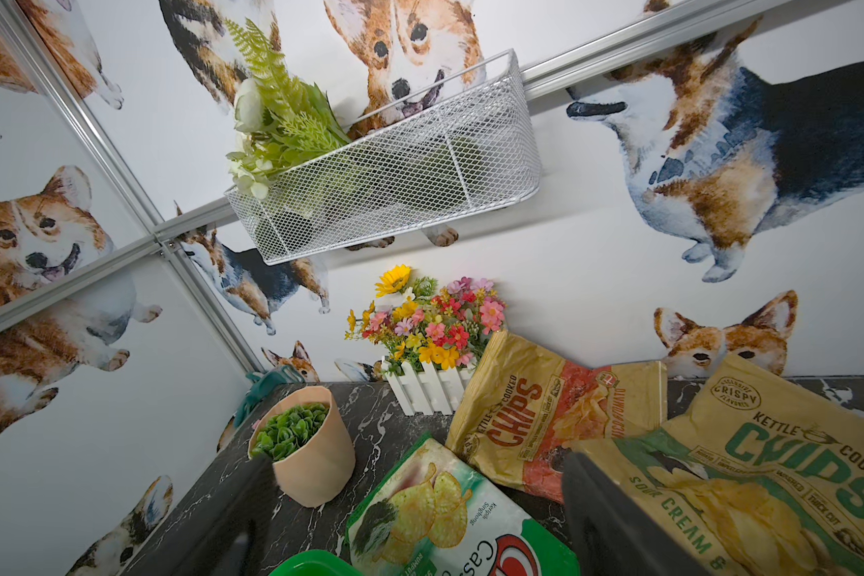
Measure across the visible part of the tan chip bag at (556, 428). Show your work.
True size ~ 18.8 cm
Edge pixels: (542, 496), (570, 362)
Size in pixels = sqrt((570 - 542)**2 + (496 - 362)**2) = 137 px
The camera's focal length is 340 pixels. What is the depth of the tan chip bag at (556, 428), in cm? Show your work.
Distance from the camera = focal length * true size / size in pixels = 340 * 18.8 / 137 = 46.7 cm
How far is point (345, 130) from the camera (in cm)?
50.4
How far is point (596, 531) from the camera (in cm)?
7.7
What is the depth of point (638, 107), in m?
0.376
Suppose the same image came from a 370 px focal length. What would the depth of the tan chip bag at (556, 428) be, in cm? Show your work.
Distance from the camera = focal length * true size / size in pixels = 370 * 18.8 / 137 = 50.8 cm
